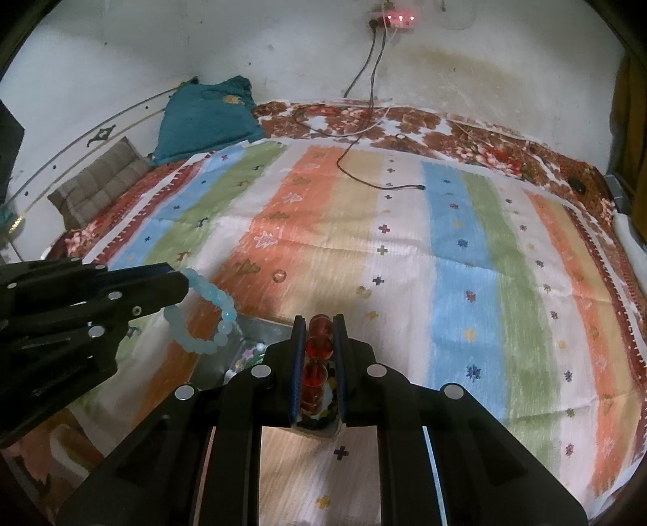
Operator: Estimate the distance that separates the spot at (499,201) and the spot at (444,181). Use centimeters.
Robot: The Euclidean distance from the spot at (499,201) to the spot at (444,181) measures 16 centimeters.
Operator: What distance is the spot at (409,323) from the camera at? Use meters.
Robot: From the lens, the spot at (409,323) is about 0.29 meters away.
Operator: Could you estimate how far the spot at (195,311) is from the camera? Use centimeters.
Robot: The spot at (195,311) sits 30 centimeters from the camera.
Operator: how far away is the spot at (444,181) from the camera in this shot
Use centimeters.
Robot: From the viewpoint of this photo, the spot at (444,181) is 53 centimeters away.
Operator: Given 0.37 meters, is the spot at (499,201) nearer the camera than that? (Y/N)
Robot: N
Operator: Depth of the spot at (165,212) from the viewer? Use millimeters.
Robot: The estimated depth of the spot at (165,212) from the camera is 480 millimeters.
